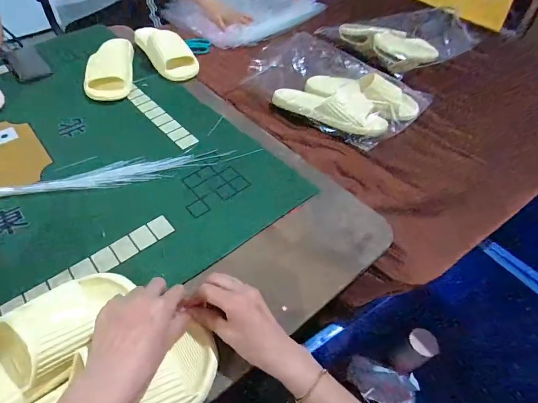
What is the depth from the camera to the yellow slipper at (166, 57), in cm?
82.3
